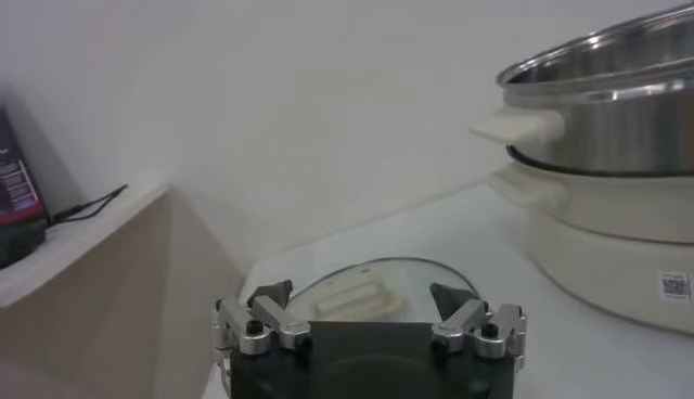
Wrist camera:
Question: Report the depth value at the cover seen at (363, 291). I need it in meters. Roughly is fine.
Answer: Depth: 0.39 meters.

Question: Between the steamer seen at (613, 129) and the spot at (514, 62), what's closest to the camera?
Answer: The steamer seen at (613, 129), I think.

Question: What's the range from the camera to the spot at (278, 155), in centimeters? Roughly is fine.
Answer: About 63 centimeters from the camera.

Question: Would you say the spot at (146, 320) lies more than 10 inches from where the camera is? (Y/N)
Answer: Y

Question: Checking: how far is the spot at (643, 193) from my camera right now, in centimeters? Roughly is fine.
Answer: About 25 centimeters.

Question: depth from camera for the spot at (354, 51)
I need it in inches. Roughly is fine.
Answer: Depth: 22 inches.

